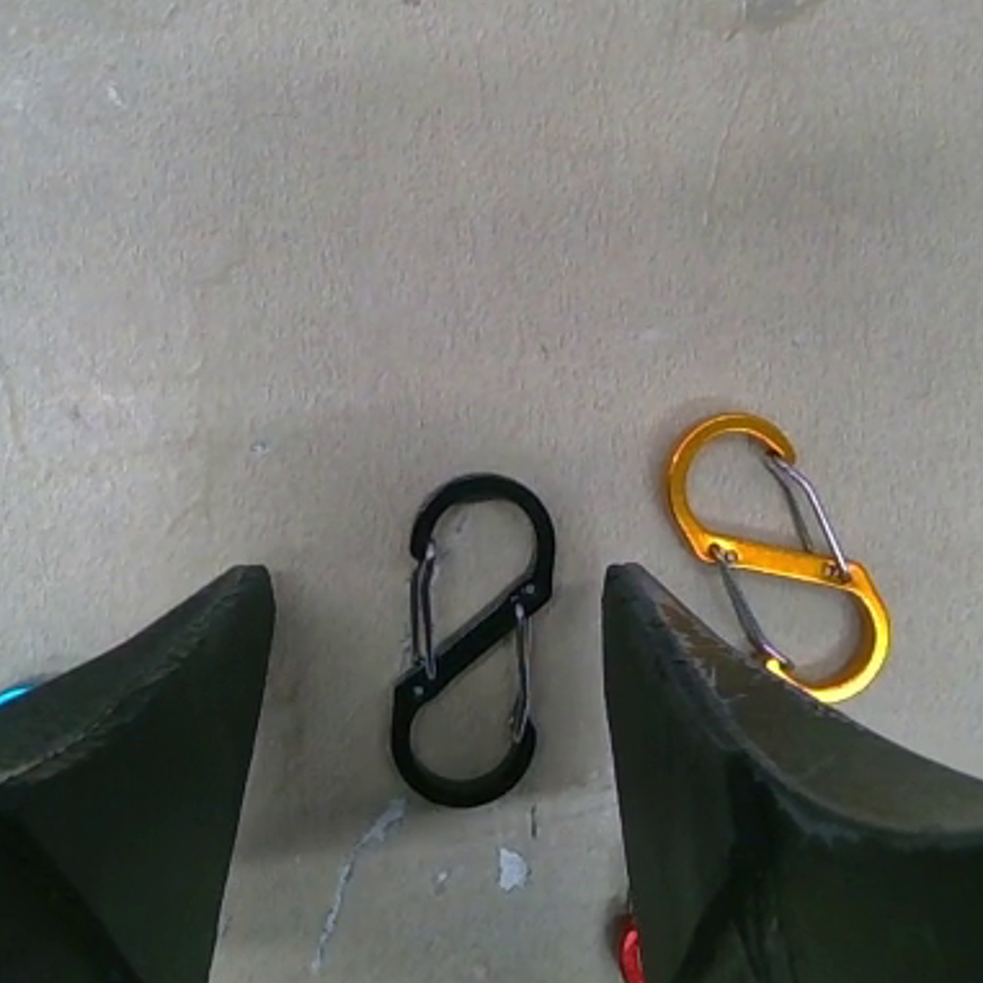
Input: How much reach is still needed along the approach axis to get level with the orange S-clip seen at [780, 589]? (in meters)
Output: Roughly 0.008 meters.
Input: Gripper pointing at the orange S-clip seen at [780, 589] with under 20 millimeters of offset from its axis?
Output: No.
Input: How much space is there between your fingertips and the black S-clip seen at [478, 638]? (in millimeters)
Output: Roughly 12 millimeters.
